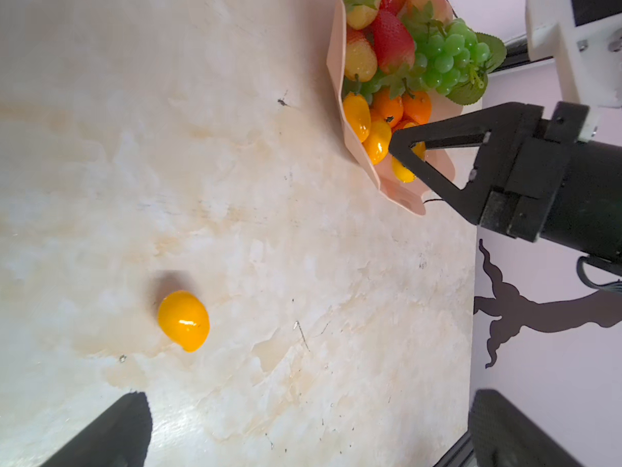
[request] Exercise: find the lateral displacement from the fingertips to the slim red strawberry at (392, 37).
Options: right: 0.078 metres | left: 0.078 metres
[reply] right: 0.078 metres
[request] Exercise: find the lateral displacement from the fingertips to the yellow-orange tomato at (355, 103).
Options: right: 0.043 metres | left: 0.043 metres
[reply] right: 0.043 metres
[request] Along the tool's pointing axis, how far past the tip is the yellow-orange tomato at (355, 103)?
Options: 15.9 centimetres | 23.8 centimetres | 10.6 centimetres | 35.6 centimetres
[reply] 23.8 centimetres
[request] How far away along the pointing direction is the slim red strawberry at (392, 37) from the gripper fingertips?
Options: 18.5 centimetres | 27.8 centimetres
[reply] 27.8 centimetres
